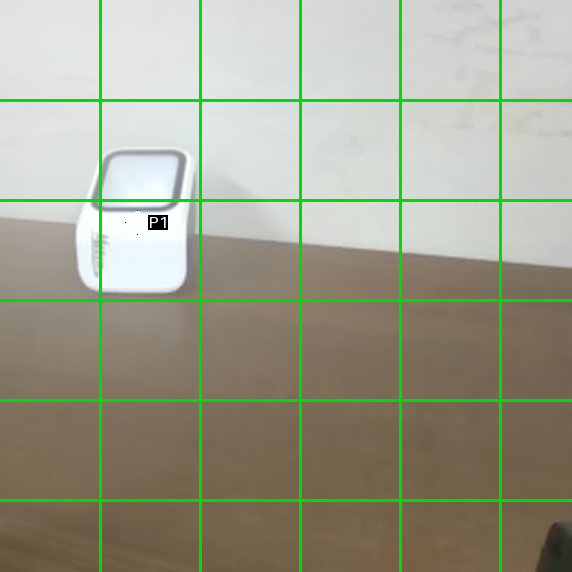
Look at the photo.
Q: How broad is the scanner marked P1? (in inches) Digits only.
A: 3.7
